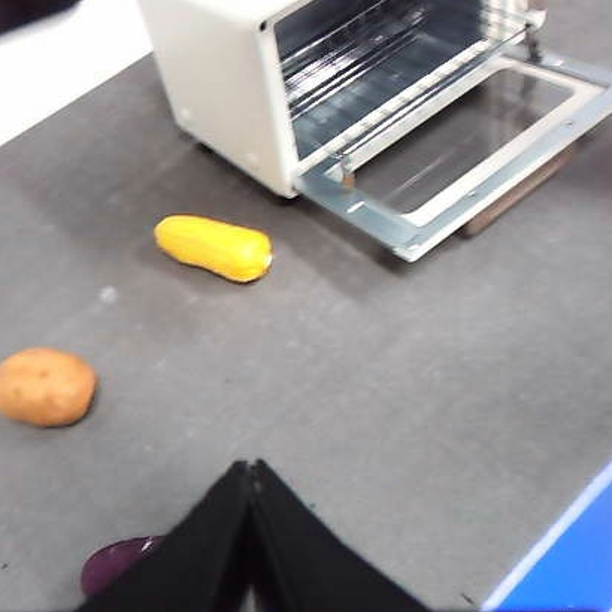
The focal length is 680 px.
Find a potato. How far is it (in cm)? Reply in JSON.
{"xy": [44, 385], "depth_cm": 53.6}
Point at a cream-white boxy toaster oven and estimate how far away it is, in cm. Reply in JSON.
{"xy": [312, 84], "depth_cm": 75.0}
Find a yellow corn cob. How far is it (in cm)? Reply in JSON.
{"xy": [232, 251], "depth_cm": 60.3}
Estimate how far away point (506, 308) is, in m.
0.548
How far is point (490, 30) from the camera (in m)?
0.701
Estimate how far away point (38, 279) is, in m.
0.692
